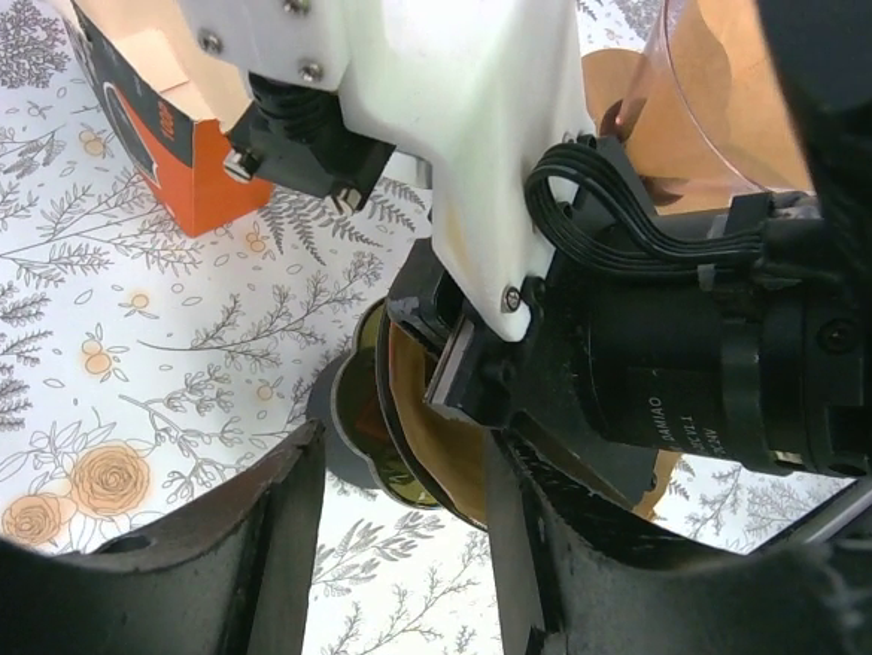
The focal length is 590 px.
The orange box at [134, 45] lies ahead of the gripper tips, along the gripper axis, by 30.4 cm.
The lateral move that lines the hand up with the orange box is 16.9 cm left.
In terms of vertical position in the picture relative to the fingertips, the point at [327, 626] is further down.
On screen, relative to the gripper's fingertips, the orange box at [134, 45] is higher.
